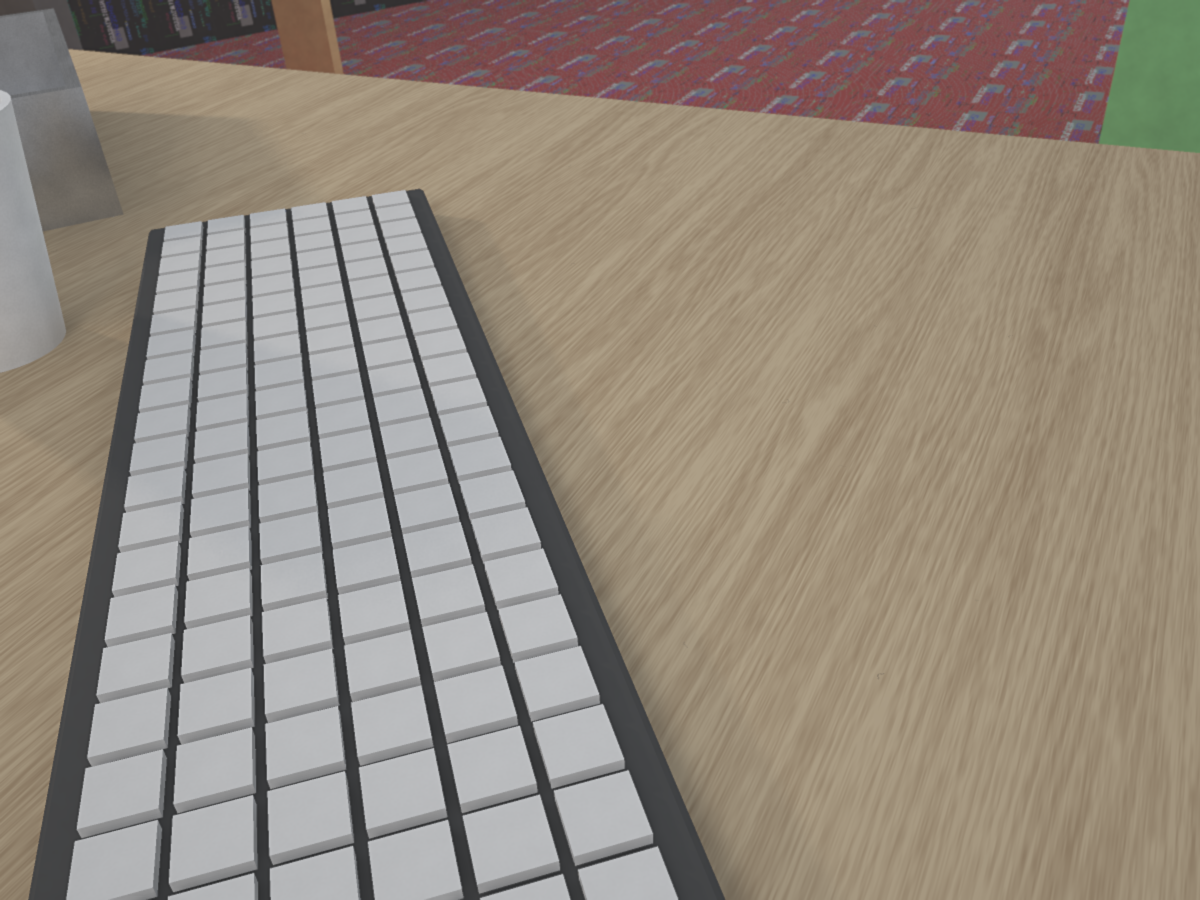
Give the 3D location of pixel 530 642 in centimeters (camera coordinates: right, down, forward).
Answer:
(-1.7, 4.6, 25.1)

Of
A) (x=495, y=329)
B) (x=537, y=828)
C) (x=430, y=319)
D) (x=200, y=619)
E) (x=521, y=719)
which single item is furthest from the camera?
(x=495, y=329)

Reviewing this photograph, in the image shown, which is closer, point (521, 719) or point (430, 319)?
point (521, 719)

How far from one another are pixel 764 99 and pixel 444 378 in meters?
2.797

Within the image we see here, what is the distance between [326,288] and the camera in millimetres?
421

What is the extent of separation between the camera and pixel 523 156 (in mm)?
589

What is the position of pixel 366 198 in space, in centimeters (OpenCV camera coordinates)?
(-11.3, -12.2, 51.0)

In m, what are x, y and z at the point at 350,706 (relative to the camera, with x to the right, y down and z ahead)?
(-0.057, 0.059, 0.242)

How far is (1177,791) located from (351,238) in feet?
1.217

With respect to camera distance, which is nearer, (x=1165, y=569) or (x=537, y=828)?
(x=537, y=828)

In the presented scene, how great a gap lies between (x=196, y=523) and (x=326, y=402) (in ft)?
0.219

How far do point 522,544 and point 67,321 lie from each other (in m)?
0.277

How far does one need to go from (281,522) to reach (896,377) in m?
0.215

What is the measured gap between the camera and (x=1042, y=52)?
10.389 feet

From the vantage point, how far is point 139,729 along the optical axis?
0.235 meters

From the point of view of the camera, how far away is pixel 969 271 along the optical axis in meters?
0.439

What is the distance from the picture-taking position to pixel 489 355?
0.374 metres

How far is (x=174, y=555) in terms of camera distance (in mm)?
286

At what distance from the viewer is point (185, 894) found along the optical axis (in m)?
0.201

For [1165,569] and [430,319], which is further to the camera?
[430,319]

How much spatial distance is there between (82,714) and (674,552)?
156mm

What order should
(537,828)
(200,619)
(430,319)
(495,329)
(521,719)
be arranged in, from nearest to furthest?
(537,828) < (521,719) < (200,619) < (430,319) < (495,329)

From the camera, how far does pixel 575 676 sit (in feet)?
0.791
